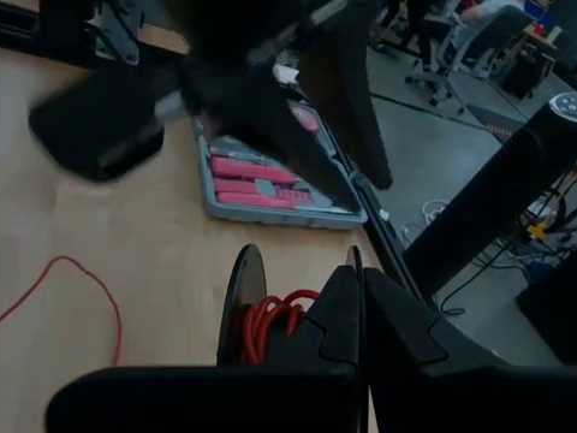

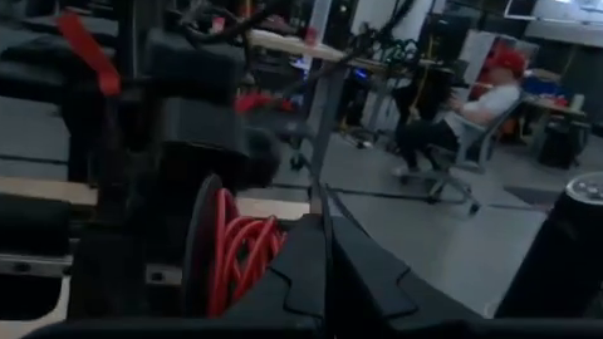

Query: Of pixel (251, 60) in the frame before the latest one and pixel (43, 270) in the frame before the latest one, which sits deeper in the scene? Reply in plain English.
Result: That would be pixel (43, 270) in the frame before the latest one.
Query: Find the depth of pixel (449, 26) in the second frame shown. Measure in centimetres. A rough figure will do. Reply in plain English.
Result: 394cm.
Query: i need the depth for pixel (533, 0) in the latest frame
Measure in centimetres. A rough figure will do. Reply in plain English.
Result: I'd estimate 500cm.
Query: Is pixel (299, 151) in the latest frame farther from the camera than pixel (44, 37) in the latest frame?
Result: yes
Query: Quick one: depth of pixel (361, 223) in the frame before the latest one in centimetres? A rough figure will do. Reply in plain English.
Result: About 48cm.
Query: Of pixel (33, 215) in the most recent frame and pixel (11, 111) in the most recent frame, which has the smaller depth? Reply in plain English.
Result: Closer: pixel (33, 215) in the most recent frame
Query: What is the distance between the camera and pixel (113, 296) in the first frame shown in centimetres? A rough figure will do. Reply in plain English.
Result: It's 32cm away.
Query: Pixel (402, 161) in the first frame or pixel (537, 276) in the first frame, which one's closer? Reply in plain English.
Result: Pixel (537, 276) in the first frame is closer.
